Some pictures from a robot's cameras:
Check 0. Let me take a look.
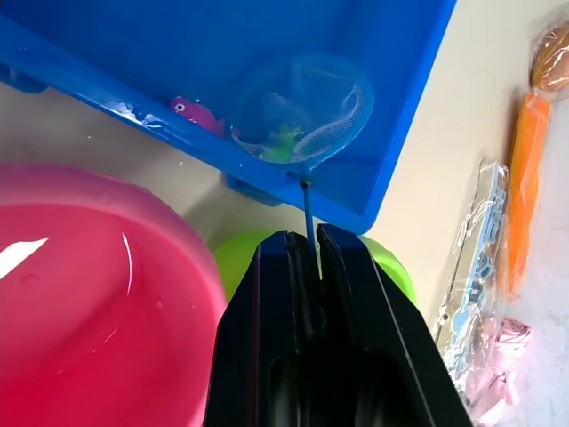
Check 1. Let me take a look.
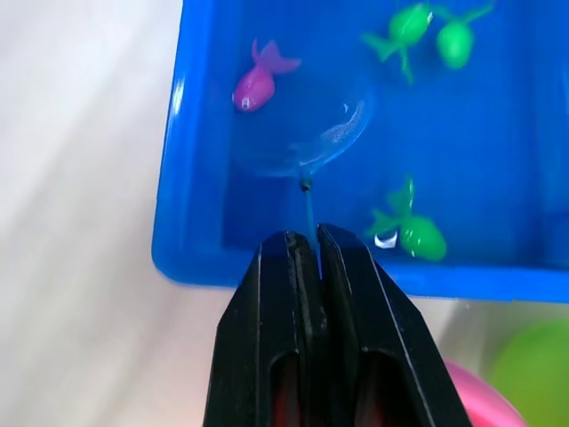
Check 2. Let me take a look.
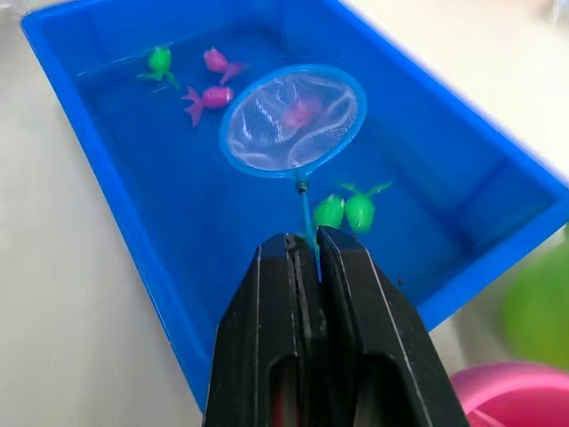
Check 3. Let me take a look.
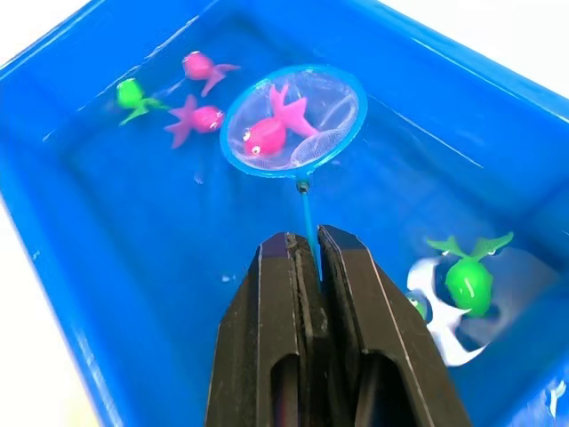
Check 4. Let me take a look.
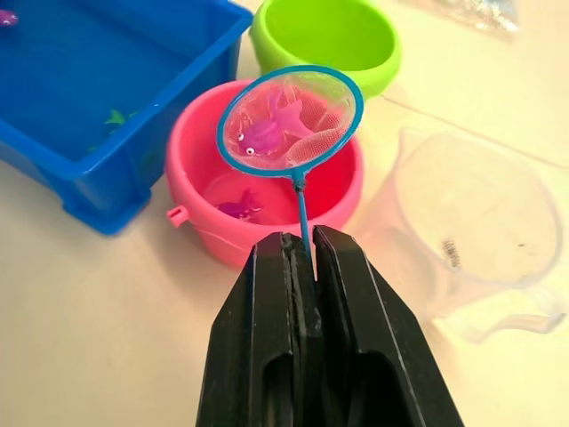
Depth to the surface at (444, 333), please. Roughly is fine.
23 cm

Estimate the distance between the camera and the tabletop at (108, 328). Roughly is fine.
21 cm

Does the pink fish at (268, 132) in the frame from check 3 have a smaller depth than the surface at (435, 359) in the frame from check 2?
no

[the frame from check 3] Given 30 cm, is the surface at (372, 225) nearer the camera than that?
yes

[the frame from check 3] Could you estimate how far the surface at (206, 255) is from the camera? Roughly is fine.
19 cm

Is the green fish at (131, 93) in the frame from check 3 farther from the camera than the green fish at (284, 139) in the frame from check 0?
yes

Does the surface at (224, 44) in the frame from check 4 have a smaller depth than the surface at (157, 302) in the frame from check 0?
no

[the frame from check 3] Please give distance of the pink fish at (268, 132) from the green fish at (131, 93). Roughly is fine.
13 cm

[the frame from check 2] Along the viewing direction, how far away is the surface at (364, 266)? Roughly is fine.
7 cm

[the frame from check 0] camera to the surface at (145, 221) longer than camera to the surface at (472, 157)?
no

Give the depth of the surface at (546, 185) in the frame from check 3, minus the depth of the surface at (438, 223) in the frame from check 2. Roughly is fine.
-8 cm

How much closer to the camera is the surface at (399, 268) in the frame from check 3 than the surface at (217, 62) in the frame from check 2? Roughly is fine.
12 cm

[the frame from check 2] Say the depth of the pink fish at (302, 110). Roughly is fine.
18 cm

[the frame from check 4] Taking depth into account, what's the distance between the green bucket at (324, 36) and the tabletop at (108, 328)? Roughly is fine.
29 cm

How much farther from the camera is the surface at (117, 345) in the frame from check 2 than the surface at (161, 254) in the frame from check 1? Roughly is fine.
9 cm

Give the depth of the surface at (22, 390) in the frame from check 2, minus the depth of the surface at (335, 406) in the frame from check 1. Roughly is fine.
12 cm

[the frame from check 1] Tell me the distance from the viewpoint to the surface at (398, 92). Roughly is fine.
18 cm

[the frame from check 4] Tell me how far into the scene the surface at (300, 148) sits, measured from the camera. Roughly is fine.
17 cm

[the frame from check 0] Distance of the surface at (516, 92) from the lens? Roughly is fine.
42 cm

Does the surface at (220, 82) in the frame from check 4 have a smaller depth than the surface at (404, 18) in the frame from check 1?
no

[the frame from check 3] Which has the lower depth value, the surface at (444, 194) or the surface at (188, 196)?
the surface at (444, 194)

